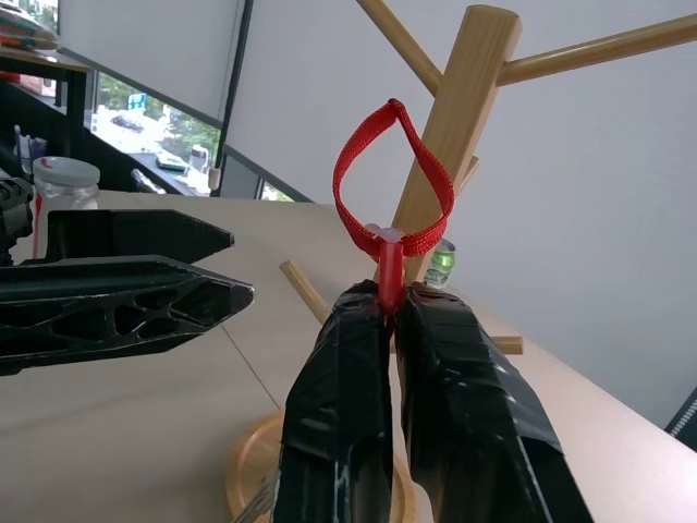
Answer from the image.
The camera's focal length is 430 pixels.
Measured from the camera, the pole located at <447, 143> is 0.177 meters away.
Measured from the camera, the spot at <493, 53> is 0.165 meters away.
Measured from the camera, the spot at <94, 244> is 0.169 meters away.
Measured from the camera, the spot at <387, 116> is 0.110 meters away.
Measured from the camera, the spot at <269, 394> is 0.360 meters away.
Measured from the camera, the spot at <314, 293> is 0.228 meters away.
